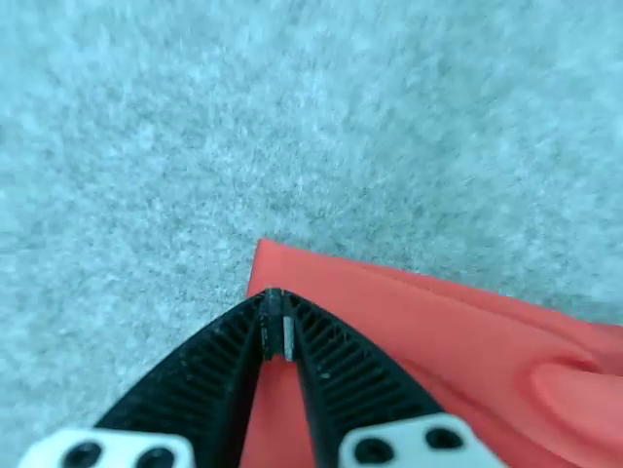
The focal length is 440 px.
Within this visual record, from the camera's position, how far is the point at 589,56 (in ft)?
0.596

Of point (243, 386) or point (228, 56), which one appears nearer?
point (243, 386)

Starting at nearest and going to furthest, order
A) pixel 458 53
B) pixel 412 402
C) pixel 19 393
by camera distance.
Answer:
pixel 412 402, pixel 19 393, pixel 458 53

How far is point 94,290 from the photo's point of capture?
141mm

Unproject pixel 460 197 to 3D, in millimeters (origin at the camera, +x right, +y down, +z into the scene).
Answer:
(61, -12, 167)

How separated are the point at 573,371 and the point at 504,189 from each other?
68 mm

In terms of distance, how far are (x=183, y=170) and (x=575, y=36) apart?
166 mm

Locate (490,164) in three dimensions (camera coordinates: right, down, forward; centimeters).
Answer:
(7.3, -2.5, 17.0)

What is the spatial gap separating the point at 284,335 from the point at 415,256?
64 mm

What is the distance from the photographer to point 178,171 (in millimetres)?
148

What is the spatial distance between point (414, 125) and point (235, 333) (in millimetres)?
103

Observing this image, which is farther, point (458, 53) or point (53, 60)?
point (458, 53)

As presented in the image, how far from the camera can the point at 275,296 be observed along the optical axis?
0.130m

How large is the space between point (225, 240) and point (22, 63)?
0.085 metres

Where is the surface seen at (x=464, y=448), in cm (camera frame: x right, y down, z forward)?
(2.7, 3.6, 7.3)

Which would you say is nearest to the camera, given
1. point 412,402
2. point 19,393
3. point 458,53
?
point 412,402

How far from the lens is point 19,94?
0.140 meters

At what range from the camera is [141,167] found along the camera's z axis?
0.146 meters

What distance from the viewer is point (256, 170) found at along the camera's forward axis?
153mm

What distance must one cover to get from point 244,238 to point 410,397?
8.1 cm

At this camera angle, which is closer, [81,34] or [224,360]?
[224,360]

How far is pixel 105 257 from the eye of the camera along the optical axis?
5.61 inches

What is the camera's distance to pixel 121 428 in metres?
0.080
